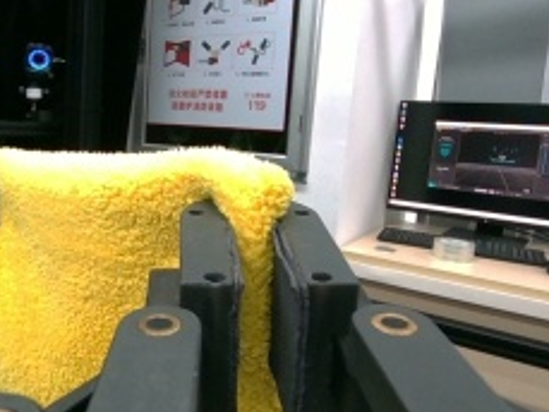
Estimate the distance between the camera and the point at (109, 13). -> Maybe 1.43m.
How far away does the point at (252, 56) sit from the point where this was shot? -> The point at (252, 56) sits about 1.48m away.
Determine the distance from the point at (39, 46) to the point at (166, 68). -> They're about 0.40m apart.
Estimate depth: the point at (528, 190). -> I'd estimate 1.60m.
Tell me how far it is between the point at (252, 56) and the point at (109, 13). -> They're about 0.43m apart.
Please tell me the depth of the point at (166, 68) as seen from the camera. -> Roughly 1.62m from the viewpoint.
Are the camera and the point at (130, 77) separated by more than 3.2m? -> No.
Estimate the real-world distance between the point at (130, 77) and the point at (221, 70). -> approx 0.27m
